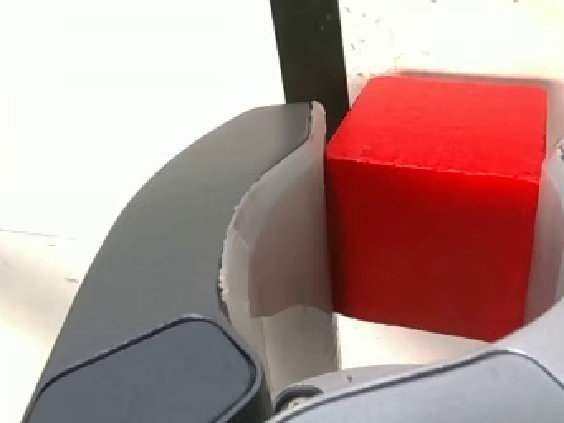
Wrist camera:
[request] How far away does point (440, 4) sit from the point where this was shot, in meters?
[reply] About 0.146 meters.
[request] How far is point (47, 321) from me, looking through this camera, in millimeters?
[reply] About 277 millimeters.
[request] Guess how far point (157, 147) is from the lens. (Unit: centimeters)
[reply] About 20.3 centimeters.
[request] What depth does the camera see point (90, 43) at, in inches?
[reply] About 7.4 inches.
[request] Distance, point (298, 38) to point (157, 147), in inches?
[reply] About 2.5 inches.
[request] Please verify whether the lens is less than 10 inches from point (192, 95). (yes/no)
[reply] Yes.
